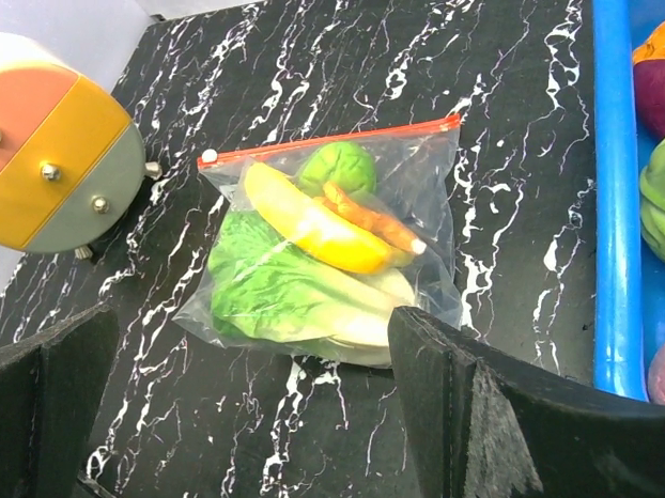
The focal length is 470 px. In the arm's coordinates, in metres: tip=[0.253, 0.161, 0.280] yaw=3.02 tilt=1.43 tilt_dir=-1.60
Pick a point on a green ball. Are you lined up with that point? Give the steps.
Green ball: at (341, 162)
Going straight down, the gripper lands at: (441, 435)
Error right in the picture: about -0.019 m
Error up in the picture: about 0.200 m
Picture right, in the arm's axes = (cos(yaw), sin(yaw)) = (cos(3.02), sin(3.02)) = (-0.993, 0.121)
Picture up, in the arm's axes = (-sin(yaw), cos(yaw)) = (-0.121, -0.993)
Move = error right * picture right + error up * picture up = -0.019 * (-0.993, 0.121) + 0.200 * (-0.121, -0.993) = (-0.005, -0.201) m
Target = tip + move = (0.253, 0.161) + (-0.005, -0.201) = (0.248, -0.040) m
Distance to move = sqrt((-0.005)^2 + (-0.201)^2) = 0.201 m
Lined up (within 0.02 m)? 0.201 >= 0.02, so no
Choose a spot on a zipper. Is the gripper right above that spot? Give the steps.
Zipper: at (442, 125)
Going straight down, the gripper lands at: (441, 435)
Error right in the picture: about 0.058 m
Error up in the picture: about 0.278 m
Picture right, in the arm's axes = (cos(yaw), sin(yaw)) = (cos(3.02), sin(3.02)) = (-0.993, 0.121)
Picture up, in the arm's axes = (-sin(yaw), cos(yaw)) = (-0.121, -0.993)
Move = error right * picture right + error up * picture up = 0.058 * (-0.993, 0.121) + 0.278 * (-0.121, -0.993) = (-0.091, -0.269) m
Target = tip + move = (0.253, 0.161) + (-0.091, -0.269) = (0.162, -0.108) m
Distance to move = sqrt((-0.091)^2 + (-0.269)^2) = 0.284 m
Lined up (within 0.02 m)? 0.284 >= 0.02, so no
